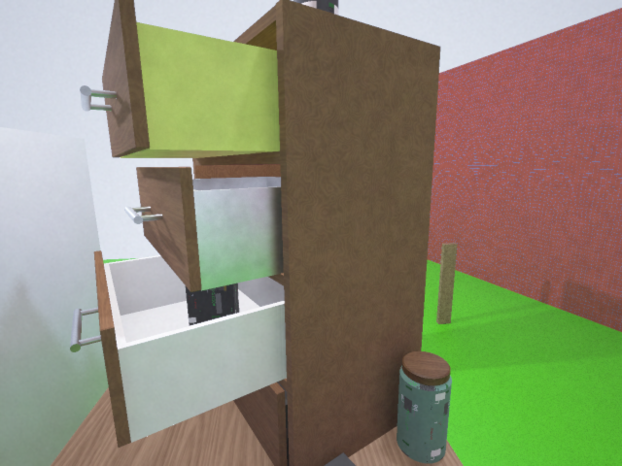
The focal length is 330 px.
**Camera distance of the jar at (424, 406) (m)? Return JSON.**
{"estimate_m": 0.472}

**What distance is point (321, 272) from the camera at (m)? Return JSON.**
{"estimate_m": 0.417}

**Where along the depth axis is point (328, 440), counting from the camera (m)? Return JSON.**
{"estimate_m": 0.477}

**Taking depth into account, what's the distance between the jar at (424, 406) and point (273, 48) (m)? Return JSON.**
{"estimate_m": 0.540}

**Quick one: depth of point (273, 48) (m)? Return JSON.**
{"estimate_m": 0.430}

